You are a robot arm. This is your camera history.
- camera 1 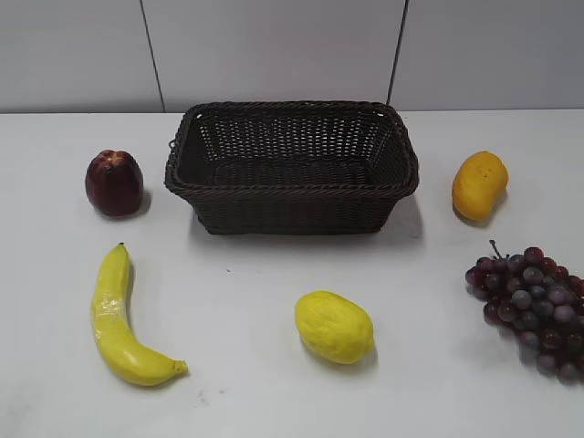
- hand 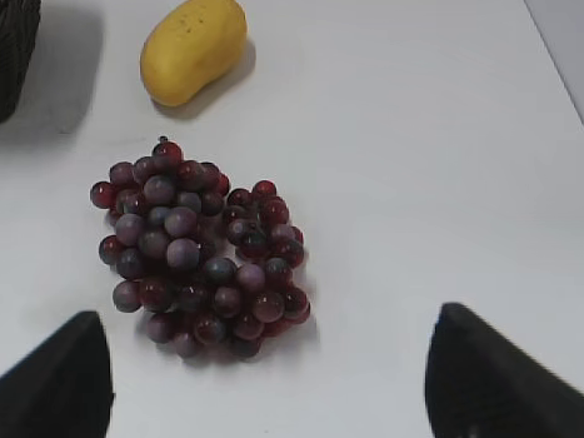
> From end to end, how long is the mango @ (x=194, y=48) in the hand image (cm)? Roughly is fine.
10 centimeters.
